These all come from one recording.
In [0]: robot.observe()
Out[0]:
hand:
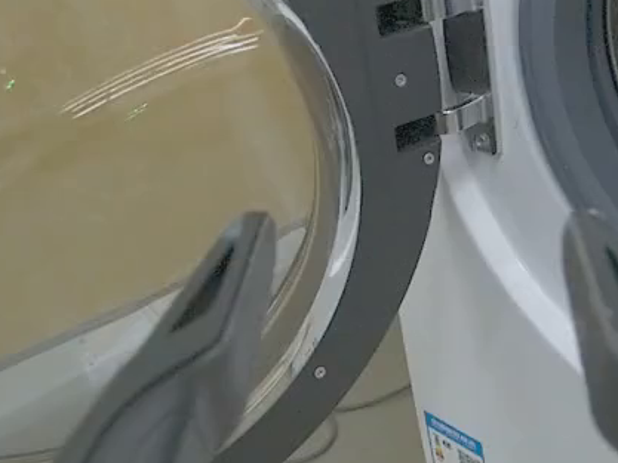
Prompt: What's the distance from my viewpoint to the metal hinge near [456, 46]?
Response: 456 millimeters

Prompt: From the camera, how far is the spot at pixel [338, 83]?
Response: 429 millimeters

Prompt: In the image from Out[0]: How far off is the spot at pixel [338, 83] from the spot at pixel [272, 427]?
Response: 230 millimeters

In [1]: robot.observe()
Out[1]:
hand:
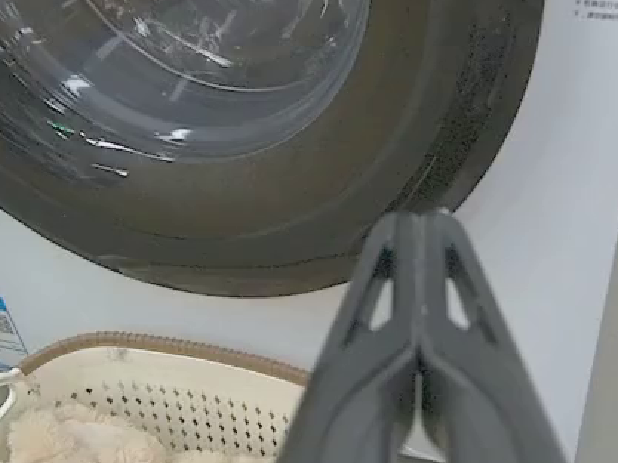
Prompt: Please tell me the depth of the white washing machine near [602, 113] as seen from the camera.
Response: 408 millimeters

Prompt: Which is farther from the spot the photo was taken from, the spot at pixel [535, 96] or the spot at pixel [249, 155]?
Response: the spot at pixel [249, 155]

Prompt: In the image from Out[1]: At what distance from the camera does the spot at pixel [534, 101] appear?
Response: 420 millimeters

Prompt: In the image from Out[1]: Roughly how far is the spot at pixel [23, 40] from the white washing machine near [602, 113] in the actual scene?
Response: 420 millimeters

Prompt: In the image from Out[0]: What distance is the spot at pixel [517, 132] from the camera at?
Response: 471 millimeters

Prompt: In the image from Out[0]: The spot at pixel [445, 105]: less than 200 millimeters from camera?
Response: no

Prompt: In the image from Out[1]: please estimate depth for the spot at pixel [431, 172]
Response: 435 millimeters

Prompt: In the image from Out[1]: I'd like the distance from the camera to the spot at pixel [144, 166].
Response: 555 millimeters

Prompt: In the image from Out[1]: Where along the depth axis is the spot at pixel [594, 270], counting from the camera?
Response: 479 millimeters

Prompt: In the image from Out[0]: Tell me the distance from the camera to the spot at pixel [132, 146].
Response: 401 millimeters

